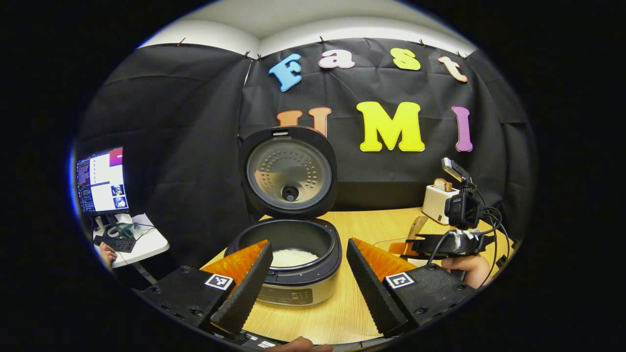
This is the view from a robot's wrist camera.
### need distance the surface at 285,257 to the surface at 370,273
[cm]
About 30.8 centimetres.

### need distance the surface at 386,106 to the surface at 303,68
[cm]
About 60.1 centimetres.

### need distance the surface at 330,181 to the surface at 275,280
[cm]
About 24.8 centimetres.

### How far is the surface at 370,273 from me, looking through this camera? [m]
The camera is 0.077 metres from the surface at 370,273.

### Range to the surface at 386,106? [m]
The depth is 0.644 metres.

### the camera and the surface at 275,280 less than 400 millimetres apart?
Yes

